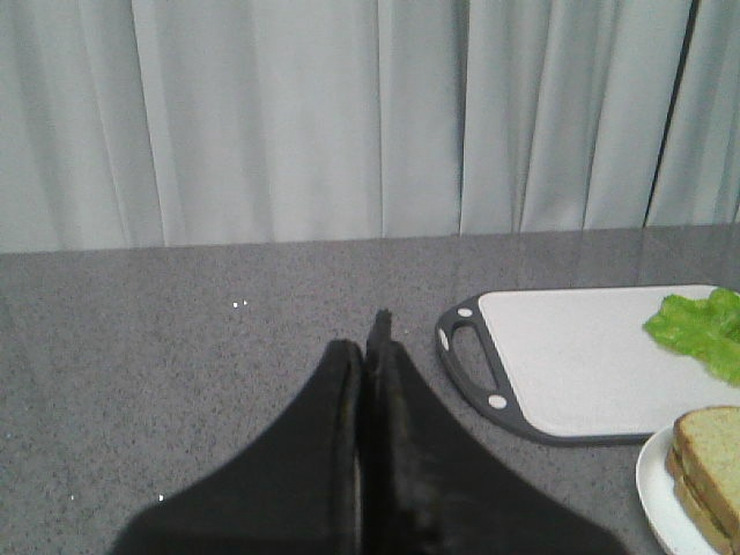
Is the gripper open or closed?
The gripper looks closed, with its dark fingers together.

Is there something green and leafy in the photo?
Yes, there is a green leafy item at the right.

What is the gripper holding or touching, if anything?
The gripper does not appear to be holding or touching anything.

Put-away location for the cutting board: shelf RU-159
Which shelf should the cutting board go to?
Shelf RU-159

Distance, the board @ (x=578, y=360) to the surface at (x=100, y=64)? Reply in plain English.
Roughly 64.5cm.

